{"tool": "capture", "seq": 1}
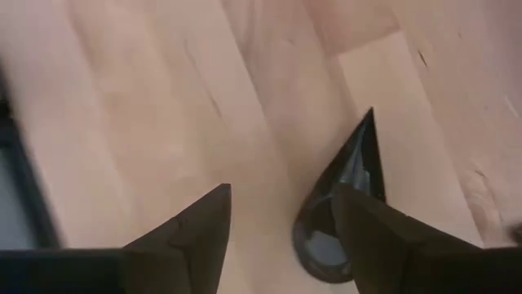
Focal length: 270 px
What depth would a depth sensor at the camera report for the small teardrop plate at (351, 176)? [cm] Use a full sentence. From the viewpoint of this photo, the small teardrop plate at (351, 176) is 14.4 cm away.
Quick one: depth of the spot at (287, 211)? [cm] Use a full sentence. By my estimate, the spot at (287, 211) is 15.8 cm from the camera.
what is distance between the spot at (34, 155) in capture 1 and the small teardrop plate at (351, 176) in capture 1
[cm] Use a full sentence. Between the spot at (34, 155) in capture 1 and the small teardrop plate at (351, 176) in capture 1, the distance is 19.9 cm.
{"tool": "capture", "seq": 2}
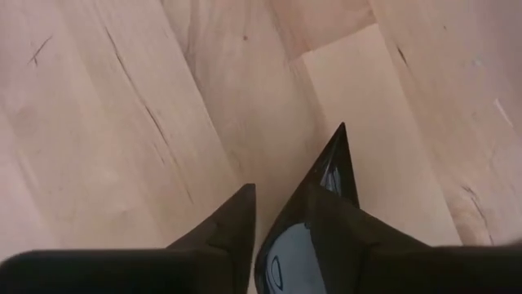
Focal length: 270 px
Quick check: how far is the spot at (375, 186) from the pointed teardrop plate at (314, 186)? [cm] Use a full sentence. The segment joining the spot at (375, 186) and the pointed teardrop plate at (314, 186) has a length of 4.7 cm.
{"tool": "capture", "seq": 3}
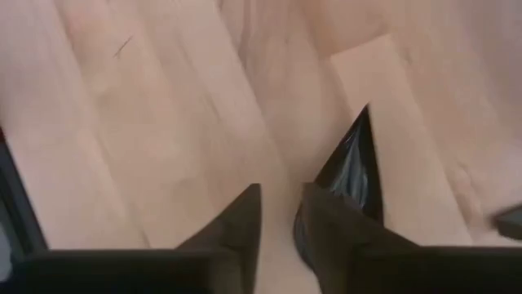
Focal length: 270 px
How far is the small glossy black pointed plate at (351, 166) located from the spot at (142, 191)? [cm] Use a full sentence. In the real scene, the small glossy black pointed plate at (351, 166) and the spot at (142, 191) are separated by 12.3 cm, point to point.
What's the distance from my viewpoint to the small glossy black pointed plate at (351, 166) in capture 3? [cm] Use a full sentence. The image puts the small glossy black pointed plate at (351, 166) in capture 3 at a depth of 14.1 cm.
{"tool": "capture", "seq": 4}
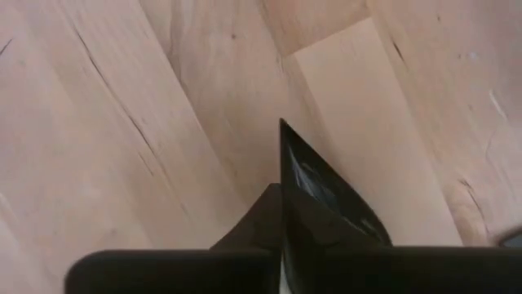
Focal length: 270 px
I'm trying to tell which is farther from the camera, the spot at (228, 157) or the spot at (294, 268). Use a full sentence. Checking the spot at (228, 157) against the spot at (294, 268), the farther from the camera turns out to be the spot at (228, 157).
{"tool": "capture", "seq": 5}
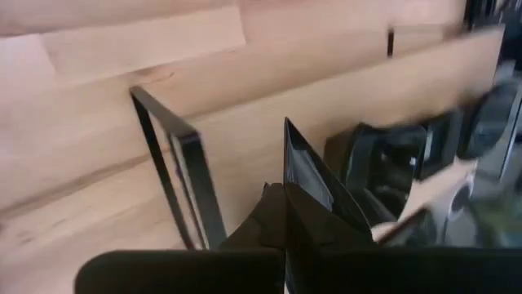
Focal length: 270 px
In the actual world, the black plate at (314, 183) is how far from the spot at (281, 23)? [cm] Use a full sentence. The black plate at (314, 183) and the spot at (281, 23) are 26.7 cm apart.
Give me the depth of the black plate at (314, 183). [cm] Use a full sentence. The black plate at (314, 183) is at a depth of 12.2 cm.
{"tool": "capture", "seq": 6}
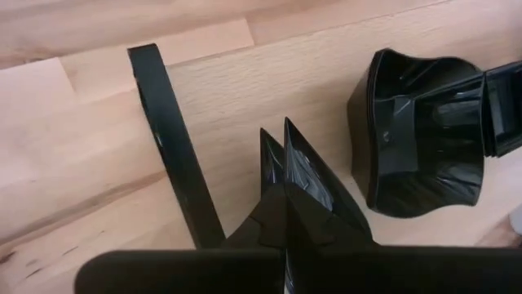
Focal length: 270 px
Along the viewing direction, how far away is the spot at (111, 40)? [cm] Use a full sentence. The distance between the lens and the spot at (111, 40) is 25.2 cm.
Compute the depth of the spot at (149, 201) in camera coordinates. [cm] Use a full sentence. The depth of the spot at (149, 201) is 26.7 cm.
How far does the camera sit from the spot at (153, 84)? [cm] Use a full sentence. By my estimate, the spot at (153, 84) is 9.9 cm from the camera.
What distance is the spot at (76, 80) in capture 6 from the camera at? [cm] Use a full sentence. The image puts the spot at (76, 80) in capture 6 at a depth of 24.2 cm.
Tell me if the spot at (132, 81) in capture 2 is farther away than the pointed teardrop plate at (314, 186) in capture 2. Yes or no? yes
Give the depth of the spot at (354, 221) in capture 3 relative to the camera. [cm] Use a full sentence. By my estimate, the spot at (354, 221) in capture 3 is 7.1 cm from the camera.
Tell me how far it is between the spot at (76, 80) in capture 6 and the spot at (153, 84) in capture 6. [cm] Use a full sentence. The straight-line distance between the spot at (76, 80) in capture 6 and the spot at (153, 84) in capture 6 is 19.6 cm.
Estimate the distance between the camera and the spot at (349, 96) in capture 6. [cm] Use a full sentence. The distance between the lens and the spot at (349, 96) in capture 6 is 17.0 cm.
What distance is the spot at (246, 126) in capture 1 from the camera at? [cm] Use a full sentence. The range from the camera to the spot at (246, 126) in capture 1 is 16.0 cm.
